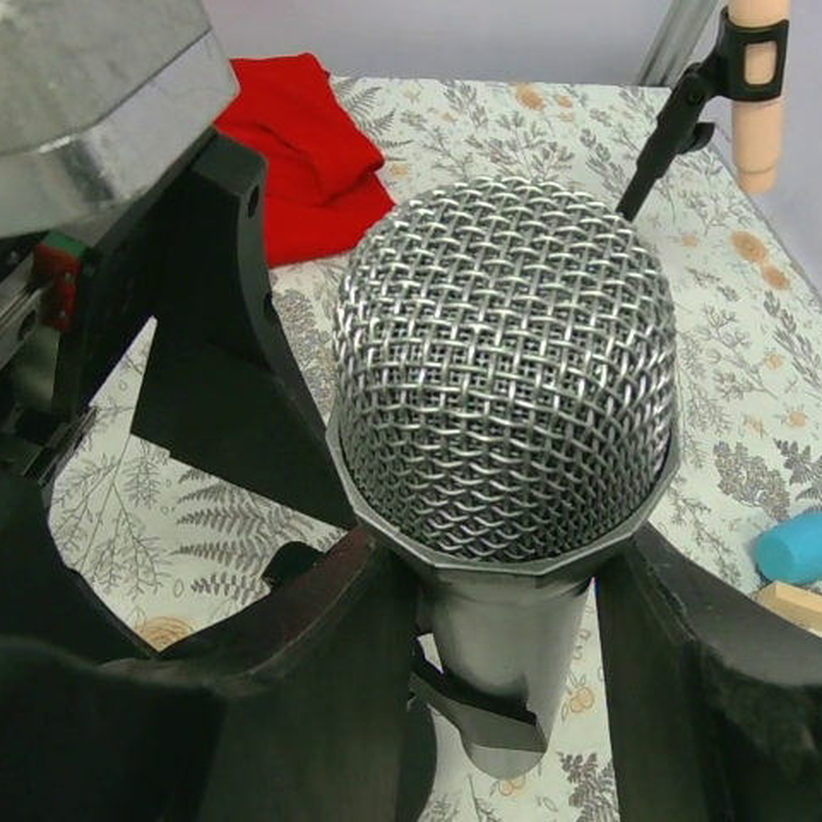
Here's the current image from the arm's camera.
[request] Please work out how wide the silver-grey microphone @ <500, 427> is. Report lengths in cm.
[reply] 4.6 cm
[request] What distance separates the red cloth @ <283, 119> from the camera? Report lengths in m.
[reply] 0.564 m
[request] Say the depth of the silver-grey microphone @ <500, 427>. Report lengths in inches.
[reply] 3.3 in
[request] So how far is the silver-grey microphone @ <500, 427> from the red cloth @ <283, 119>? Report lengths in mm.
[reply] 560 mm
